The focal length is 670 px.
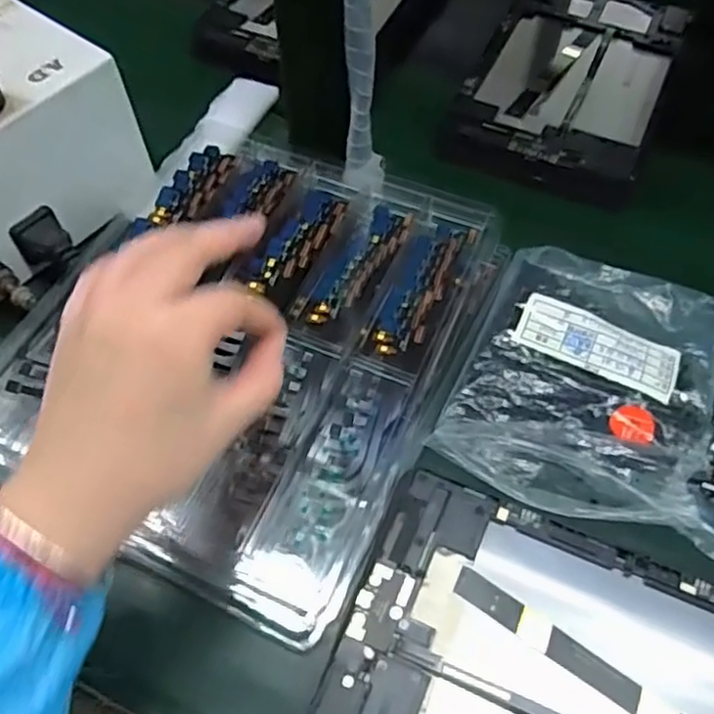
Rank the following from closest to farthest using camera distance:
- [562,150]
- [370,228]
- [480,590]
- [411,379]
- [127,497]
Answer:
[127,497] → [480,590] → [411,379] → [370,228] → [562,150]

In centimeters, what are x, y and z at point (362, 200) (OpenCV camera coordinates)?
(0.4, -10.3, 45.1)

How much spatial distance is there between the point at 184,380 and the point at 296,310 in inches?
6.26

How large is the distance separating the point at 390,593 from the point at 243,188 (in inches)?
10.75

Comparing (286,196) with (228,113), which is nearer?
(286,196)

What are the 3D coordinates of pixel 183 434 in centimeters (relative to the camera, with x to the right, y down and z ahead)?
(-6.4, 2.9, 25.2)

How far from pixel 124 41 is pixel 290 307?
1.194ft

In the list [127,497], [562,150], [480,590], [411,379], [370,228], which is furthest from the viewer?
[562,150]

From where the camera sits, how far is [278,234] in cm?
42.2

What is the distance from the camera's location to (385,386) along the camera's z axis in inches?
14.67

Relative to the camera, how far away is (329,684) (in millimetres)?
298

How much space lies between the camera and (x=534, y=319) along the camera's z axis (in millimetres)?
411

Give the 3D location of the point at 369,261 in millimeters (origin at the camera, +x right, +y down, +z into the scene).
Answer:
(8, -59, 424)

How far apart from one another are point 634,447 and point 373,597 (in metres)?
0.165

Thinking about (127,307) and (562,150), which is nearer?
(127,307)

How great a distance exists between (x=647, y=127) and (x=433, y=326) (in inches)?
10.07

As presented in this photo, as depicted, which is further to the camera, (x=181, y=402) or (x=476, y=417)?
(x=476, y=417)

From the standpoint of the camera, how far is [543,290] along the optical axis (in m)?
0.421

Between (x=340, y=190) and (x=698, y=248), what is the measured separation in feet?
1.156

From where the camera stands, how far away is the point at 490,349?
40.3cm

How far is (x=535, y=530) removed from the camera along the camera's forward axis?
33.4cm

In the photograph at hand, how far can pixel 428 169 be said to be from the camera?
0.548 m

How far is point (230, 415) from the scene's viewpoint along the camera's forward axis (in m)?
0.266
